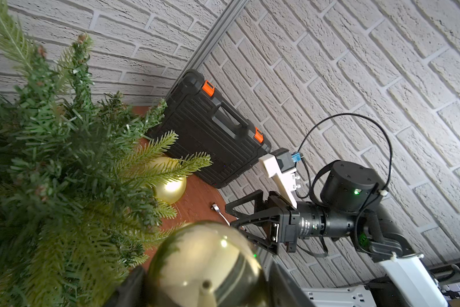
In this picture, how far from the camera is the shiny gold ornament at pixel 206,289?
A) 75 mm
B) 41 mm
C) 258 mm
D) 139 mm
A) 75 mm
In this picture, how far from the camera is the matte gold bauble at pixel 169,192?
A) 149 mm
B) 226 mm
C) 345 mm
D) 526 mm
B) 226 mm
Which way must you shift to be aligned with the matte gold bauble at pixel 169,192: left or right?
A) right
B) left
B) left
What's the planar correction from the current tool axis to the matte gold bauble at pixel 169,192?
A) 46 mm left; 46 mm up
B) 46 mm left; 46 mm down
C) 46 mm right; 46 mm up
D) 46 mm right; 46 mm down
B) 46 mm left; 46 mm down
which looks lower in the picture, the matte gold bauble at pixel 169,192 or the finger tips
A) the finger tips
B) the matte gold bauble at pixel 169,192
A) the finger tips
